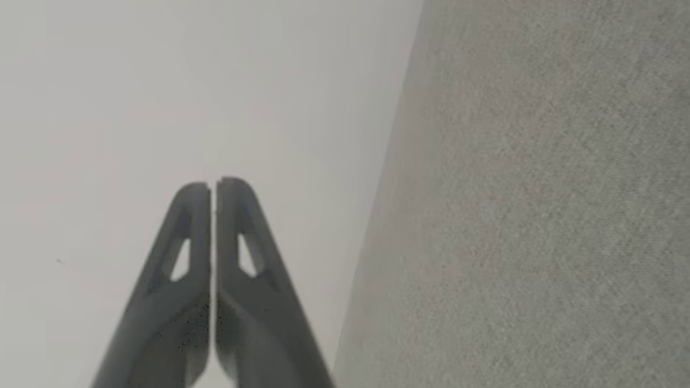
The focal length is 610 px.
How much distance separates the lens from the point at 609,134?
0.23 metres

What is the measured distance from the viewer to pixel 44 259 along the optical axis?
61.3 centimetres

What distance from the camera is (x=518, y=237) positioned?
0.940ft

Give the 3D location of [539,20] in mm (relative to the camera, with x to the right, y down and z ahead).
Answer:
(79, -72, 265)

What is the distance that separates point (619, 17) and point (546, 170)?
6.8cm

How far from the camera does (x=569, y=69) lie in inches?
9.67

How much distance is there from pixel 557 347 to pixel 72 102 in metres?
0.44

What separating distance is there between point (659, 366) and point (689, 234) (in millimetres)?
42

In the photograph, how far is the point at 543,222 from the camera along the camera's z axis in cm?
26.7

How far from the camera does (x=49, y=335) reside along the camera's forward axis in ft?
2.20

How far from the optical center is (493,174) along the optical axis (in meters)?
0.31

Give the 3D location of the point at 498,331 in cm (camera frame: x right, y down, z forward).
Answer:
(6.5, 5.9, 30.5)

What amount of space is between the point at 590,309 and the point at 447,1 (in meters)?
0.20

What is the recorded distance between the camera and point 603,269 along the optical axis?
0.765 ft

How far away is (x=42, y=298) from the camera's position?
63.9 cm

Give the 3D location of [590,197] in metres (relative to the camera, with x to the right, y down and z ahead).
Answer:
(0.083, 0.000, 0.237)
